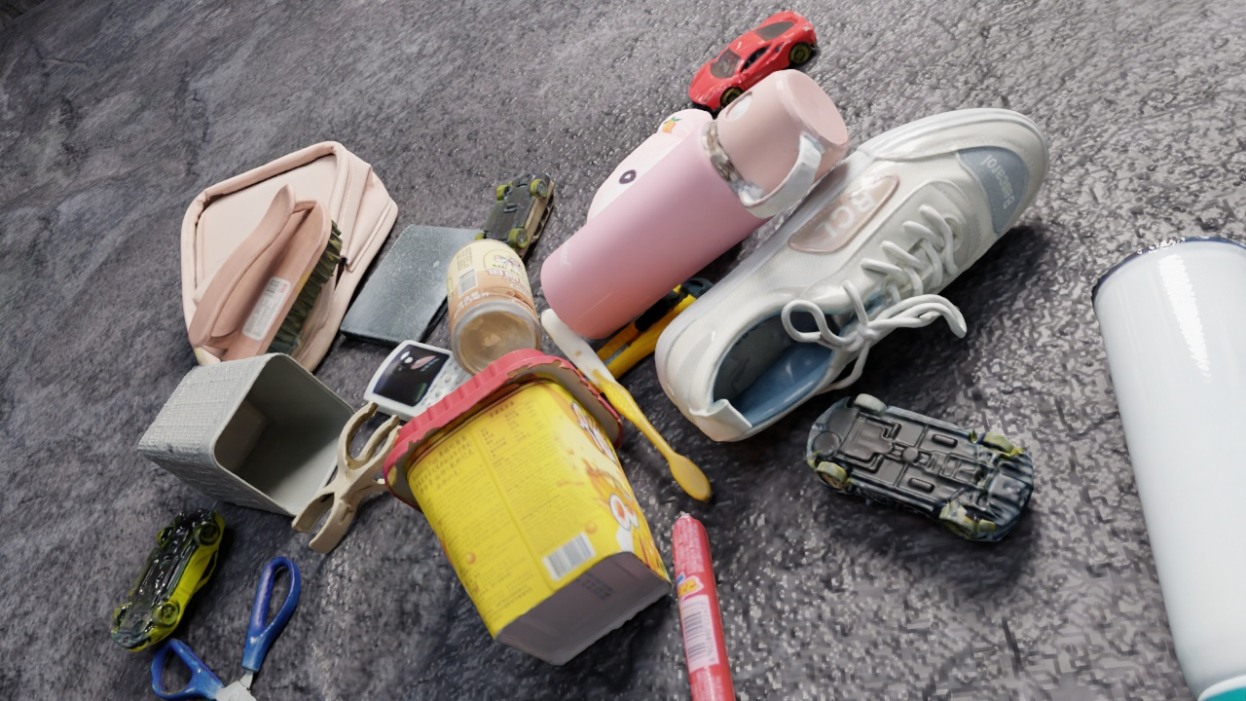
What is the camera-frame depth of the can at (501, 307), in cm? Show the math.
Opposite edges: (481, 239), (481, 371)
Real size parallel to the image plane ≈ 9.1 cm
Size in the image = 371 - 239 = 132 px
Focal length ≈ 890 px
Depth = focal length · real size / size in the image = 890 · 9.1 / 132 = 61.4 cm
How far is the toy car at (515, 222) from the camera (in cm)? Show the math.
Opposite edges: (549, 176), (518, 254)
Real size parallel to the image plane ≈ 6.6 cm
Size in the image = √((549 - 518)² + (254 - 176)²) = 84 px
Depth = focal length · real size / size in the image = 890 · 6.6 / 84 = 69.9 cm
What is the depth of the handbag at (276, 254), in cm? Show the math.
Opposite edges: (310, 145), (309, 369)
Real size parallel to the image plane ≈ 19.8 cm
Size in the image = √((310 - 309)² + (369 - 145)²) = 224 px
Depth = focal length · real size / size in the image = 890 · 19.8 / 224 = 78.7 cm
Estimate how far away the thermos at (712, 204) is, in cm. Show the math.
Opposite edges: (553, 311), (832, 101)
Real size parallel to the image plane ≈ 20.0 cm
Size in the image = √((832 - 553)² + (311 - 101)²) = 349 px
Depth = focal length · real size / size in the image = 890 · 20.0 / 349 = 51.0 cm
